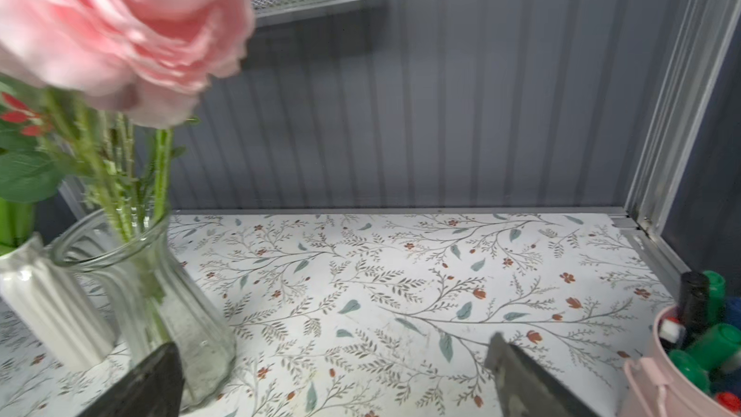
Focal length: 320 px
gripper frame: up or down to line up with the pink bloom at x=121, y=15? Go up.
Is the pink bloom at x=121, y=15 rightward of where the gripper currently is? No
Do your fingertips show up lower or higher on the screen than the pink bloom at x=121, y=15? In the photo, the fingertips appear lower than the pink bloom at x=121, y=15.
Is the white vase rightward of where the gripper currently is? No
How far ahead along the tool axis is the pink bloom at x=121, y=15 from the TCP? 3.5 centimetres ahead.
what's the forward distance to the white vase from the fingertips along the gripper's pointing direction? I'd say 20.7 centimetres.
